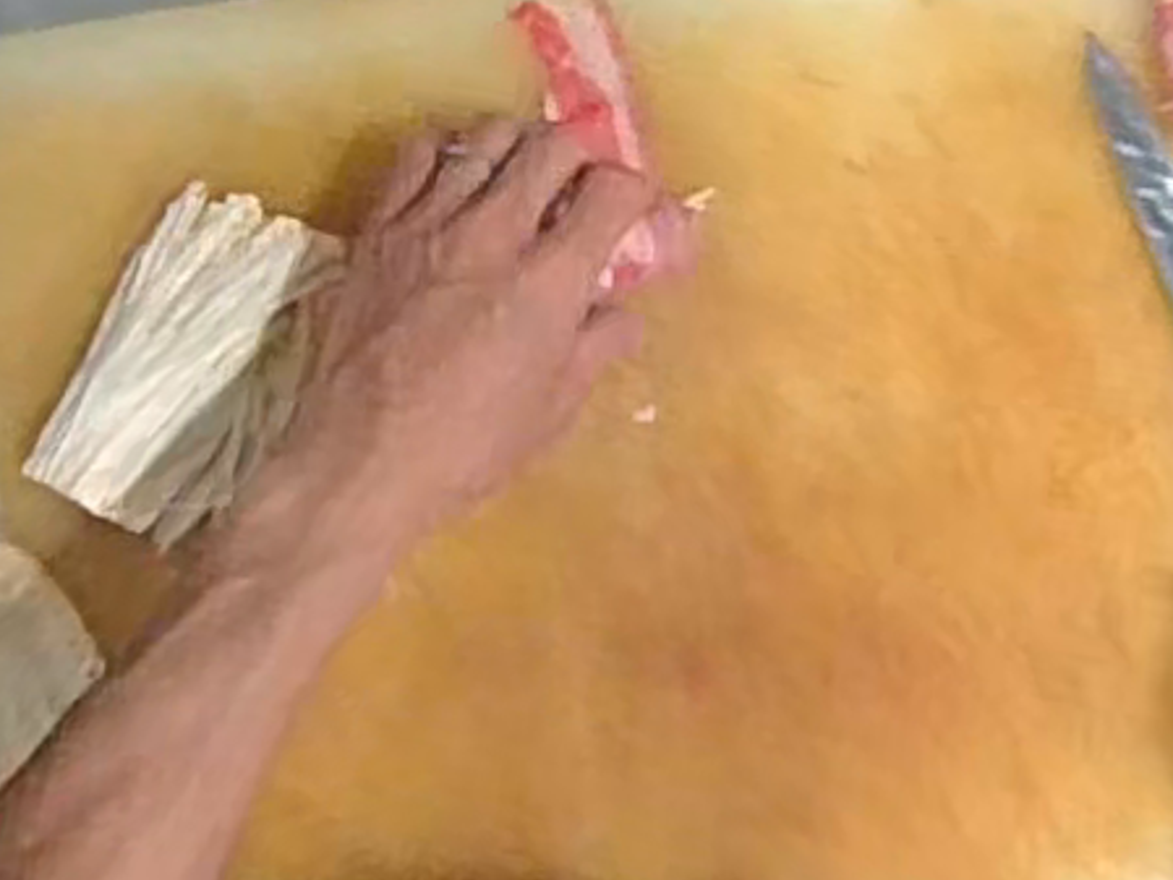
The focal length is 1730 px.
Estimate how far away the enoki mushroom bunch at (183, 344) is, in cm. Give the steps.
Opposite edges: (273, 210), (109, 524)
Physical span: about 12.9 cm
Span in the image = sqrt((273 - 109)^2 + (524 - 210)^2) = 354 px
Distance = focal length * physical span / span in the image = 1730 * 12.9 / 354 = 63.0 cm
